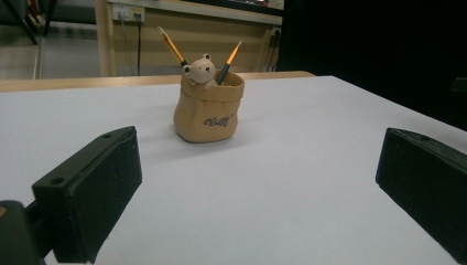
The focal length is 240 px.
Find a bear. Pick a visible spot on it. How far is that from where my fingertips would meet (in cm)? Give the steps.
Where the fingertips would meet: at (254, 136), depth ≈ 11.2 cm
Bear: at (199, 72), depth ≈ 25.0 cm
Forward = object depth - fingertip depth = 25.0 - 11.2 = 13.8 cm
Right of the fingertips ≈ -4.5 cm
Down from the fingertips ≈ -6.5 cm
Total distance = sqrt(forward^2 + right^2 + down^2) = sqrt(13.8^2 + (-4.5)^2 + (-6.5)^2) = 15.9 cm
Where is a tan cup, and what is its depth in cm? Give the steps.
Pixel: (205, 115)
Edges: (178, 101), (236, 111)
Span in the image = sqrt((236 - 178)^2 + (111 - 101)^2) = 59 px
True span ≈ 7.1 cm
Distance = focal length * true span / span in the image = 240 * 7.1 / 59 = 28.9 cm
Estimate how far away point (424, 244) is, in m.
0.226
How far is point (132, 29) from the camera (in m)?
1.417
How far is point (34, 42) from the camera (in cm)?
258.5
